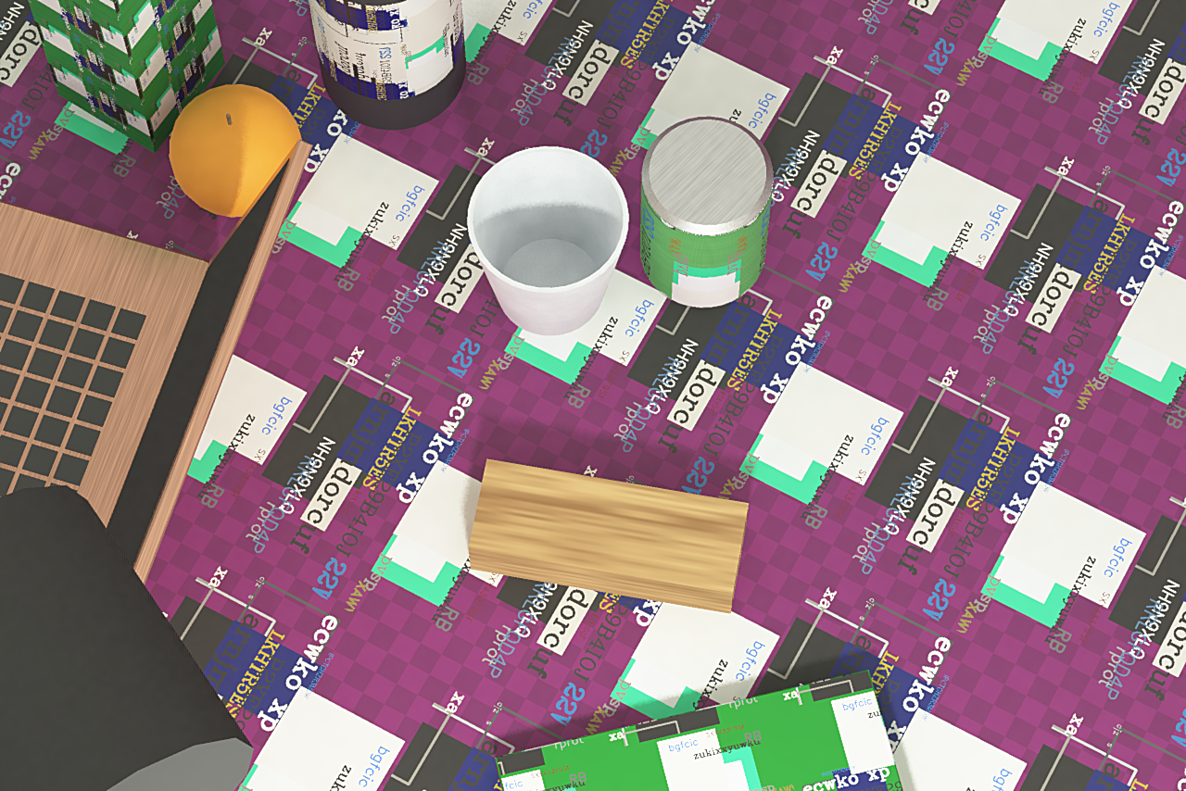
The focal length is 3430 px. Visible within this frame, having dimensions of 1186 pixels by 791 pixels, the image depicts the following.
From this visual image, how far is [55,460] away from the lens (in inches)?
77.51

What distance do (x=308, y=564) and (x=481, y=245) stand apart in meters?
0.207

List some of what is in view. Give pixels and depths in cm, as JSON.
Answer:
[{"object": "cup", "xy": [548, 236], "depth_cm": 202.7}, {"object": "can", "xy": [705, 211], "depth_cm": 191.9}]

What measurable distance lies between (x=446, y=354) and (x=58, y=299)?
0.749ft

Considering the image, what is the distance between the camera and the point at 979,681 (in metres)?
1.930

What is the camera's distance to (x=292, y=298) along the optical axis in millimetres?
2020

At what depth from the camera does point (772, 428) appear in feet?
6.522

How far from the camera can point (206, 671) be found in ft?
6.343

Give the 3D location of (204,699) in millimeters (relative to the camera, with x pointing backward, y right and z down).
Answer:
(-1249, -141, 111)

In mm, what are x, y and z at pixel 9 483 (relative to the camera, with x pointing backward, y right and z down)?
(-1963, -333, 50)

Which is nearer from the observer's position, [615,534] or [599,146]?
[615,534]

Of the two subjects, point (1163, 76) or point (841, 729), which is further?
point (1163, 76)

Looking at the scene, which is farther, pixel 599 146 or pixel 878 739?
pixel 599 146

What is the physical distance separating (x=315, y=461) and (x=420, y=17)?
0.263 metres

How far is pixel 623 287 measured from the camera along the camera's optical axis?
6.633 feet

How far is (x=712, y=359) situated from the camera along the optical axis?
6.575 feet

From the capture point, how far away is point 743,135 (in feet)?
6.353

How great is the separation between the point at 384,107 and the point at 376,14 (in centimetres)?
11.6
